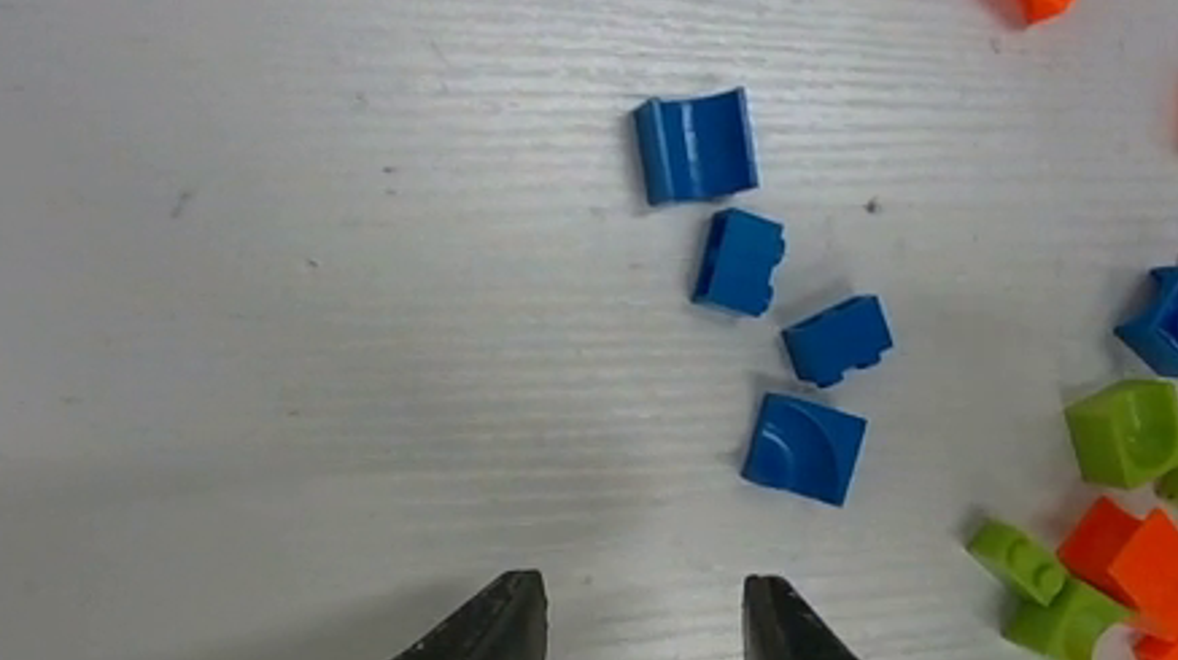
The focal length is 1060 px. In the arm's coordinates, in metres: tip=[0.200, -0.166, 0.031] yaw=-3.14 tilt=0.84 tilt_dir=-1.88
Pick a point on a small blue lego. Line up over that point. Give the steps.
Small blue lego: pixel (804, 451)
Where the gripper would land: (607, 561)
Error right in the picture ≈ 0.033 m
Error up in the picture ≈ 0.018 m
Picture right, in the arm's axes = (cos(yaw), sin(yaw)) = (cos(-3.14), sin(-3.14)) = (-1.000, -0.002)
Picture up, in the arm's axes = (-sin(yaw), cos(yaw)) = (0.002, -1.000)
Move = error right * picture right + error up * picture up = 0.033 * (-1.000, -0.002) + 0.018 * (0.002, -1.000) = (-0.033, -0.018) m
Goal = tip + move = (0.200, -0.166) + (-0.033, -0.018) = (0.167, -0.184) m
Distance to move = sqrt((-0.033)^2 + (-0.018)^2) = 0.038 m
Lined up already (within 0.02 m)? 0.038 >= 0.02, so no
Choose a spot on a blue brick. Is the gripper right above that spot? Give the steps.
Blue brick: pixel (742, 243)
Where the gripper would land: (607, 561)
Error right in the picture ≈ 0.020 m
Error up in the picture ≈ 0.052 m
Picture right, in the arm's axes = (cos(yaw), sin(yaw)) = (cos(-3.14), sin(-3.14)) = (-1.000, -0.002)
Picture up, in the arm's axes = (-sin(yaw), cos(yaw)) = (0.002, -1.000)
Move = error right * picture right + error up * picture up = 0.020 * (-1.000, -0.002) + 0.052 * (0.002, -1.000) = (-0.020, -0.052) m
Goal = tip + move = (0.200, -0.166) + (-0.020, -0.052) = (0.180, -0.218) m
Distance to move = sqrt((-0.020)^2 + (-0.052)^2) = 0.056 m
Lined up (within 0.02 m)? 0.056 >= 0.02, so no
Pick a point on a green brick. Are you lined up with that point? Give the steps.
Green brick: pixel (1128, 426)
Where the gripper would land: (607, 561)
Error right in the picture ≈ 0.098 m
Error up in the picture ≈ 0.021 m
Picture right, in the arm's axes = (cos(yaw), sin(yaw)) = (cos(-3.14), sin(-3.14)) = (-1.000, -0.002)
Picture up, in the arm's axes = (-sin(yaw), cos(yaw)) = (0.002, -1.000)
Move = error right * picture right + error up * picture up = 0.098 * (-1.000, -0.002) + 0.021 * (0.002, -1.000) = (-0.098, -0.021) m
Goal = tip + move = (0.200, -0.166) + (-0.098, -0.021) = (0.102, -0.187) m
Distance to move = sqrt((-0.098)^2 + (-0.021)^2) = 0.100 m
Lined up (within 0.02 m)? 0.100 >= 0.02, so no
